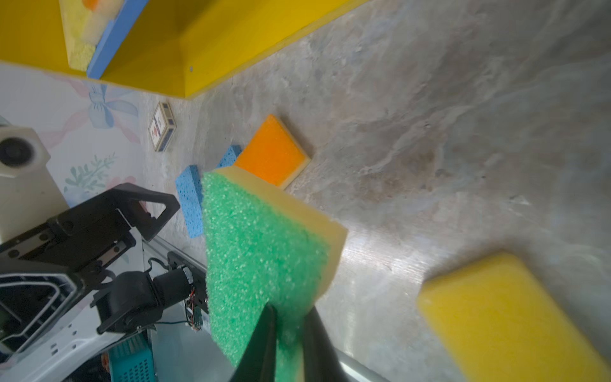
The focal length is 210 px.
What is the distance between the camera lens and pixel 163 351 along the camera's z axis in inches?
25.14

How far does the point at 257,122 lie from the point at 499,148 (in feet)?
0.80

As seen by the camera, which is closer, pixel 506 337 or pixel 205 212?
pixel 205 212

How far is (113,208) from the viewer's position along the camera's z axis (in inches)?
8.83

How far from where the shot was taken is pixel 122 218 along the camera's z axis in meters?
0.24

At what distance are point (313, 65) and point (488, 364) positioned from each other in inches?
10.72

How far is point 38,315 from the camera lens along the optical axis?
0.14 meters

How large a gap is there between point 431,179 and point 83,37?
1.158 feet

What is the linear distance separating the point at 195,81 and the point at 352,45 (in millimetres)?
269

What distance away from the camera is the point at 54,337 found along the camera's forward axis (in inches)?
12.95

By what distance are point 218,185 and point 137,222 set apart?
0.19m

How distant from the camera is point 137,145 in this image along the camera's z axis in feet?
2.06

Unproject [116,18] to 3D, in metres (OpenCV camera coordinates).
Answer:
(-0.148, -0.140, 0.184)

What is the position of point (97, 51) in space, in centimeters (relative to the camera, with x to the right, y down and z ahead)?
(-21.0, -14.4, 23.5)

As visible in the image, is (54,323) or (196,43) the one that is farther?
(196,43)

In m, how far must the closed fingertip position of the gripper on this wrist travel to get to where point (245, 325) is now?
0.02

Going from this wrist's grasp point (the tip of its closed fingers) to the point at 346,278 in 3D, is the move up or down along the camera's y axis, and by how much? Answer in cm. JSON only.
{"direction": "down", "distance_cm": 3.9}

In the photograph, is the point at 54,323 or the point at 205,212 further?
the point at 54,323

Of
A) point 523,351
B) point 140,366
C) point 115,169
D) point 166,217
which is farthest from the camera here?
point 140,366

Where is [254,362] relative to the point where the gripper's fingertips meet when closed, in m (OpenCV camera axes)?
(-0.009, -0.004, -0.033)

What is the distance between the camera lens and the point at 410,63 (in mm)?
173

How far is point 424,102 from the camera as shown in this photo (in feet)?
0.56

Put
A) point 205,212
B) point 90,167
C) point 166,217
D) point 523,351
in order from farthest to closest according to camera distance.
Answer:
point 90,167 > point 166,217 > point 523,351 > point 205,212

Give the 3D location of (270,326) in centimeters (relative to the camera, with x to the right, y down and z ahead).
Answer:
(-0.7, 4.5, 7.6)

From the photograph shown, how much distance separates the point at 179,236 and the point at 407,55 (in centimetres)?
50.9

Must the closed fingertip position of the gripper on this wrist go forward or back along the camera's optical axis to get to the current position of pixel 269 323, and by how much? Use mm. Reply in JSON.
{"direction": "back", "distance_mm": 17}

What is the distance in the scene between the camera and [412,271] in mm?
189
